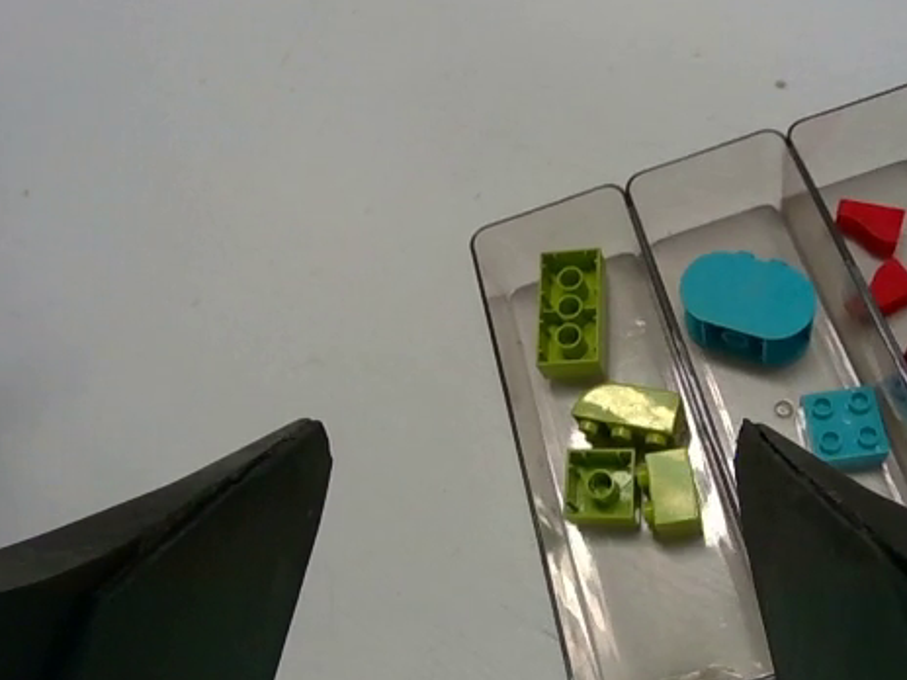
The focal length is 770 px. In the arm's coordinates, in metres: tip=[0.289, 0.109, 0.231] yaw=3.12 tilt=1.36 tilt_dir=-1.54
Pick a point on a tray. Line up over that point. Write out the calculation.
Tray: pixel (665, 639)
Spot straight below the gripper: (656, 608)
Error right in the image ~ 0.003 m
Error up in the image ~ -0.013 m
Image right, in the arm's axes = (cos(yaw), sin(yaw)) = (cos(3.12), sin(3.12)) = (-1.000, 0.022)
Image up, in the arm's axes = (-sin(yaw), cos(yaw)) = (-0.022, -1.000)
Move = error right * image right + error up * image up = 0.003 * (-1.000, 0.022) + (-0.013) * (-0.022, -1.000) = (-0.003, 0.013) m
New position = tip + move = (0.289, 0.109) + (-0.003, 0.013) = (0.286, 0.122) m
Distance to move = sqrt((-0.003)**2 + 0.013**2) = 0.013 m
Lined up already (within 0.02 m)? 0.013 < 0.02, so yes
